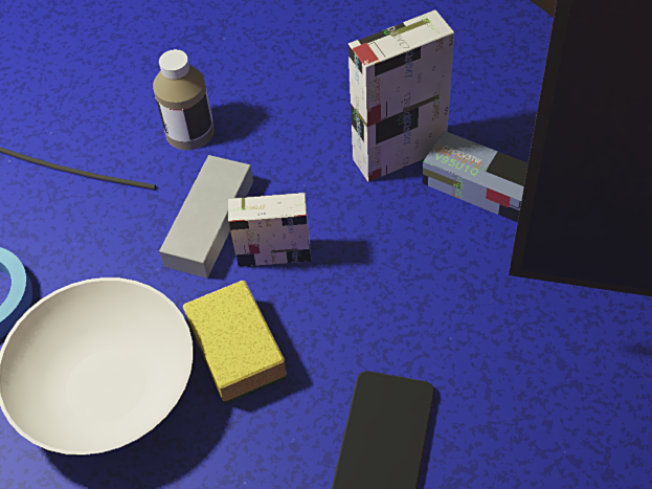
(1) does the spot at pixel (418, 350) exceed 0.43 meters in distance from the camera
True or false?
Solution: True.
(2) Depth to the spot at pixel (456, 76), please. Reply in plain English.
Solution: By my estimate, the spot at pixel (456, 76) is 1.192 meters from the camera.
(3) Which is closer to the camera if you compare the bottle at pixel (183, 102) and the spot at pixel (546, 452)? Reply in plain English.
Solution: Weighing the bottle at pixel (183, 102) against the spot at pixel (546, 452) for camera distance, the nearer is the spot at pixel (546, 452).
